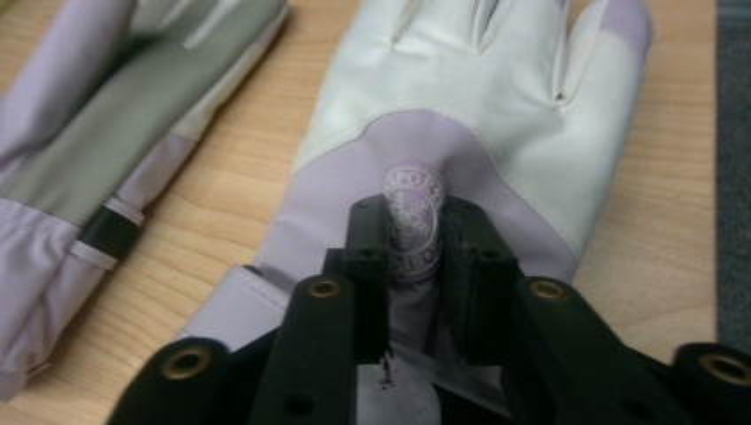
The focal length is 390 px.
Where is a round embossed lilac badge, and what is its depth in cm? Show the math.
Pixel: (413, 181)
Edges: (410, 161), (422, 276)
Apparent span = sqrt((422 - 410)**2 + (276 - 161)**2) = 116 px
True span ~ 2.9 cm
Depth = focal length * true span / apparent span = 390 * 2.9 / 116 = 9.8 cm
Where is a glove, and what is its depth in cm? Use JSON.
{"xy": [133, 69], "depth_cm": 17.8}
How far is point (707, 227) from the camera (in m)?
0.120
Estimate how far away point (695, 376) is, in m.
0.053
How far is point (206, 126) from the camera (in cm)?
18.3
